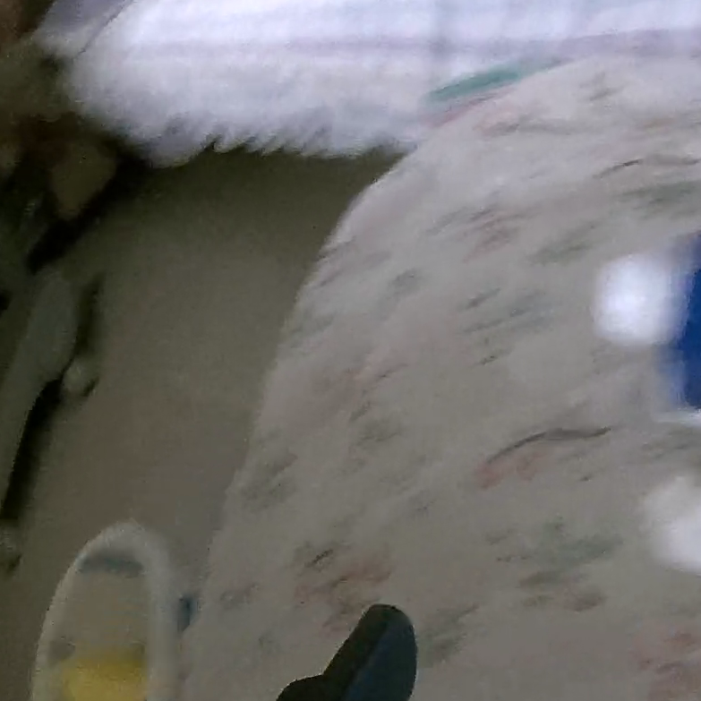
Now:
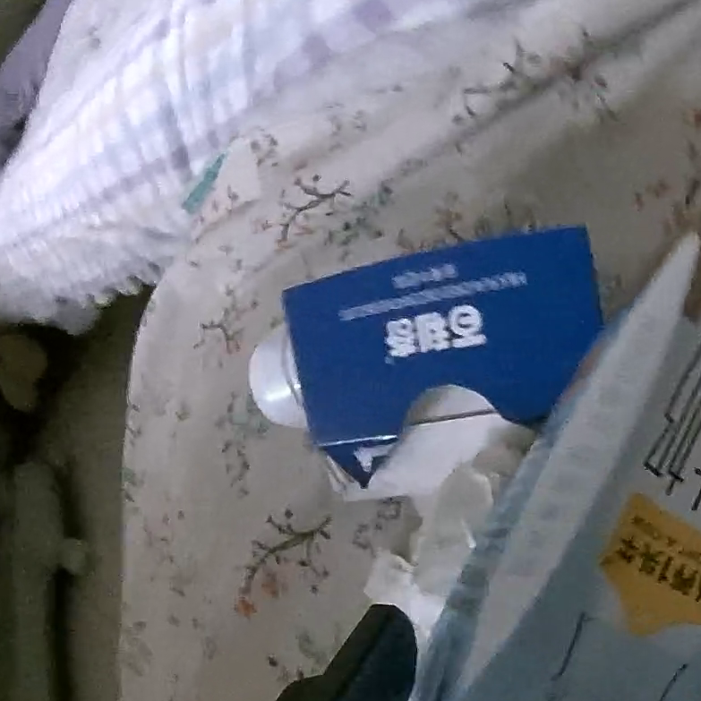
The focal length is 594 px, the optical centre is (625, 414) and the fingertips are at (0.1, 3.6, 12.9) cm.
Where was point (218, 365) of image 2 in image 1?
[474, 252]
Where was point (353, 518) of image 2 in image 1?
[644, 434]
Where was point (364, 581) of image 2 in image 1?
[647, 492]
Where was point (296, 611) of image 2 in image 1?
[553, 496]
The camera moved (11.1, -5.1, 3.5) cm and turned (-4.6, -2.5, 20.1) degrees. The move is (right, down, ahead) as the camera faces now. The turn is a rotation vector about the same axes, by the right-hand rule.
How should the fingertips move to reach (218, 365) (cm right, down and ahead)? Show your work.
In image 1: (474, 252)
Lens distortion: too large to triangulate
Depth by eye: about 23.3 cm
Right of the camera: about -19.3 cm
Down from the camera: about -2.3 cm
Offset = (right, down, depth) - fingertips = (-19.3, -2.3, 23.3) - (0.1, 3.6, 12.9) = (-19.4, -5.9, 10.4) cm
Would closing now pinch that exact spot? no
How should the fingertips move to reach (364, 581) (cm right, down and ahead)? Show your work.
In image 1: (647, 492)
Lens distortion: too large to triangulate
Depth by eye: about 17.5 cm
Right of the camera: about -8.5 cm
Down from the camera: about 5.4 cm
Offset = (right, down, depth) - fingertips = (-8.5, 5.4, 17.5) - (0.1, 3.6, 12.9) = (-8.6, 1.8, 4.6) cm
Would closing now pinch that exact spot? no
